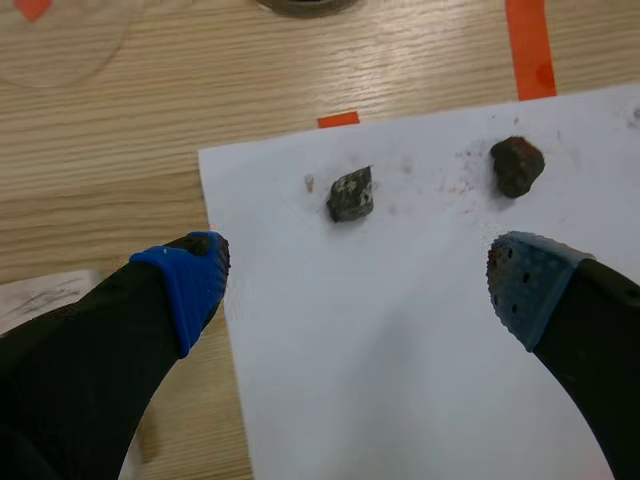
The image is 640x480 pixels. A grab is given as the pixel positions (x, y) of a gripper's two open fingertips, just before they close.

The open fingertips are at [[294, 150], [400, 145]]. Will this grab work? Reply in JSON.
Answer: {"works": false, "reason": "misses"}

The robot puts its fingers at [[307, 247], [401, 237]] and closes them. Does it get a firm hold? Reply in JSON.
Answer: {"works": false, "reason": "misses"}

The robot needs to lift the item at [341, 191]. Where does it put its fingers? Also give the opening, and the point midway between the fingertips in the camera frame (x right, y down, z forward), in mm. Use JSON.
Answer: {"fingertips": [[318, 165], [380, 234]], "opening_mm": 44, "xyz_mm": [12, -22, 188]}

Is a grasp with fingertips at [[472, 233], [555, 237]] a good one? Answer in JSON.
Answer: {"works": false, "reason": "misses"}

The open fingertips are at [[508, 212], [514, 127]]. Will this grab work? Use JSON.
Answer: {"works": true}

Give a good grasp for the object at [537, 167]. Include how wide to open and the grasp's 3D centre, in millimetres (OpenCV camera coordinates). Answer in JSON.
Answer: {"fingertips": [[473, 170], [557, 169]], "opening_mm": 43, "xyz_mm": [95, -38, 193]}

